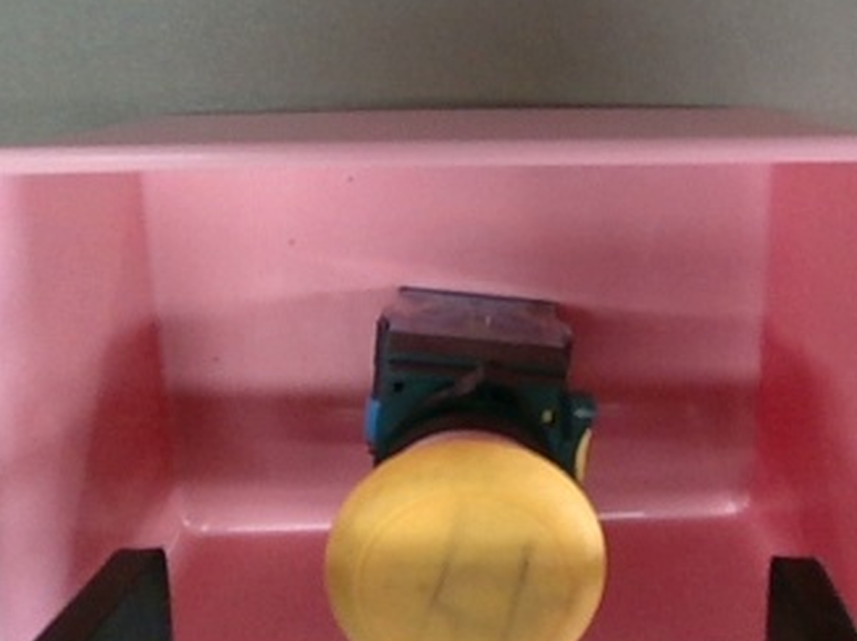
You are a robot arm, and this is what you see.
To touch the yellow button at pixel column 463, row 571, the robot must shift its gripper 0.0 inches to the left, 0.5 inches up and 1.0 inches back.
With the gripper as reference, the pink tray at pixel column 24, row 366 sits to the left.
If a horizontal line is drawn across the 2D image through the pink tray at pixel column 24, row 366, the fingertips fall below it.
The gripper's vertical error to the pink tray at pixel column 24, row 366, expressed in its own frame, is 1.5 inches up.
